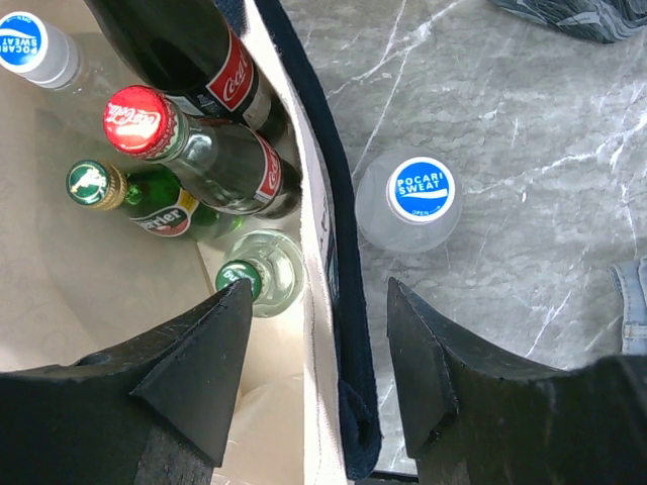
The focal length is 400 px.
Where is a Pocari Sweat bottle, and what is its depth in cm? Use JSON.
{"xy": [409, 192], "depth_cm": 17.9}
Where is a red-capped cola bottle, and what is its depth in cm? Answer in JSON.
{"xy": [180, 45], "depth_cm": 19.8}
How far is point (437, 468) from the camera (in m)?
0.081
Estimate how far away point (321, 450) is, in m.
0.163
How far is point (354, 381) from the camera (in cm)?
17.2
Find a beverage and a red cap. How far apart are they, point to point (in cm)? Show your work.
Beverage: pixel (223, 164), depth ≈ 20.7 cm
Red cap: pixel (140, 120), depth ≈ 14.9 cm
Gap in the image plane ≈ 1.7 cm
Depth gap = 20.7 − 14.9 = 5.8 cm
Distance = √(gap in the image plane² + depth gap²) = √(1.7² + 5.8²) = 6.0 cm
